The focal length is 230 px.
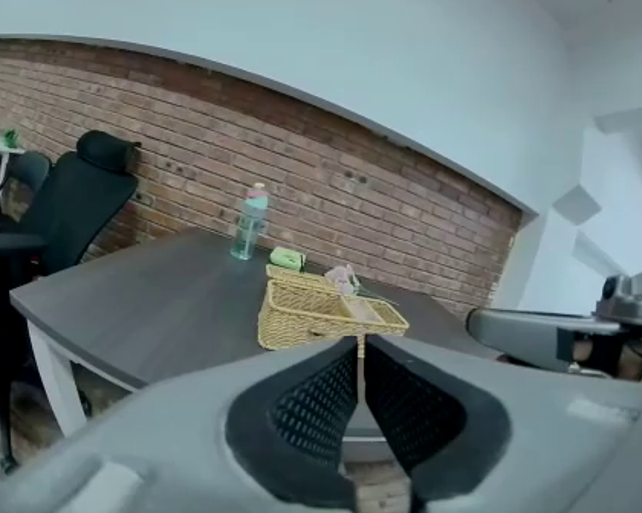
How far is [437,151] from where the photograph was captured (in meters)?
0.86

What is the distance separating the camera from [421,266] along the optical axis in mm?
1135

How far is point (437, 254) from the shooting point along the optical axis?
3.693ft

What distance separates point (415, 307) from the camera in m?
0.92

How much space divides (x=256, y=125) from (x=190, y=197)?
0.43 meters

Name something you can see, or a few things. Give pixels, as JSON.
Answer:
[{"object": "box", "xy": [324, 312]}]

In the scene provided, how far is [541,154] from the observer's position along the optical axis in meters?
0.88

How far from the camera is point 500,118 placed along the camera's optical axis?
0.82m

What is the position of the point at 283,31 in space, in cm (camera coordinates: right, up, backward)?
(-20.2, 91.0, -69.7)

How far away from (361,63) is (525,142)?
100.0 centimetres

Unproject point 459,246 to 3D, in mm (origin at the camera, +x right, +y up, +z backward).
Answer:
(756, 39, -1124)

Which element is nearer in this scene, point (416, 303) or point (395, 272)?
point (416, 303)

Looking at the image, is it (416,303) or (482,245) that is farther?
(482,245)

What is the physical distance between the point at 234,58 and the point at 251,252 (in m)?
0.78

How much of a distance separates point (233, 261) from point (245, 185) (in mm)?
383

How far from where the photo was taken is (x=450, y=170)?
1013 millimetres

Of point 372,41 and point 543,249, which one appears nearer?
point 372,41

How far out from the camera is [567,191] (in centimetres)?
79.5
